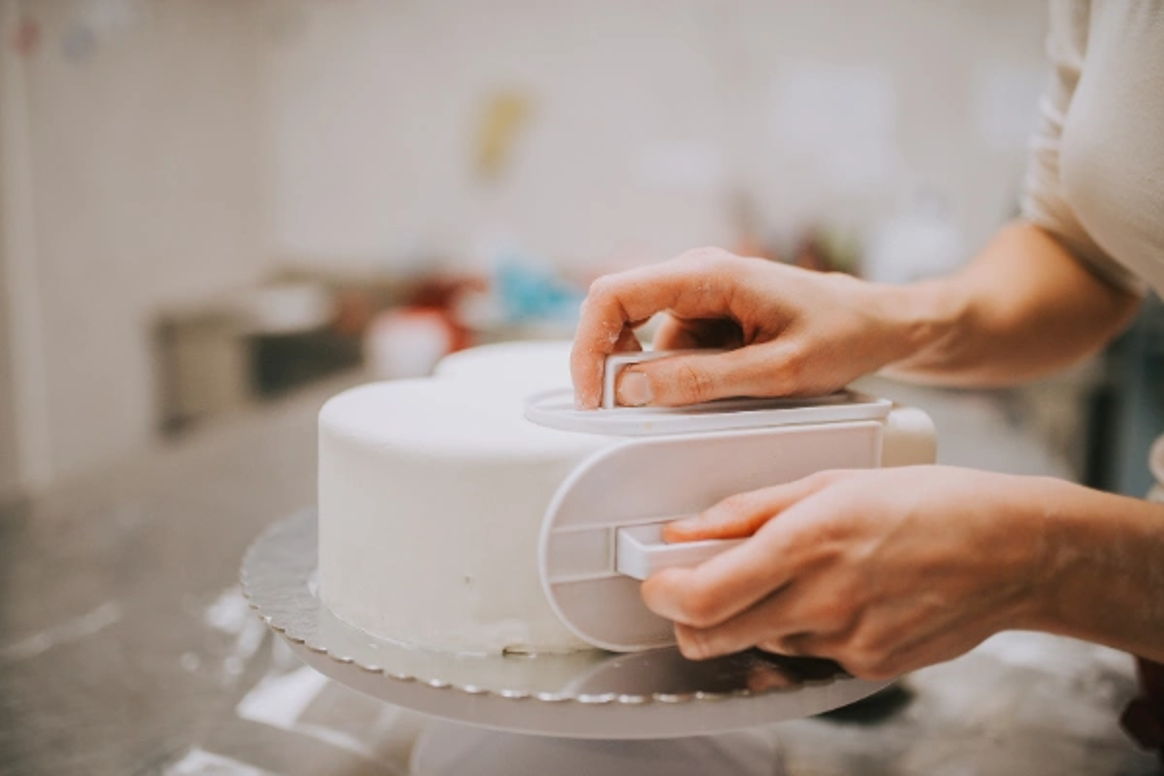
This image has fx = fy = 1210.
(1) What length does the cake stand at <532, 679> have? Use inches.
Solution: 10.4 in
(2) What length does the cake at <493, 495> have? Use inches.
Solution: 10.8 in
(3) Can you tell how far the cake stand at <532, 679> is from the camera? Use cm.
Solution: 51.3 cm
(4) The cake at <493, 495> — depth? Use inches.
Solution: 20.9 in
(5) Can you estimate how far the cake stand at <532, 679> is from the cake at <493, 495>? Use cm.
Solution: 8.0 cm
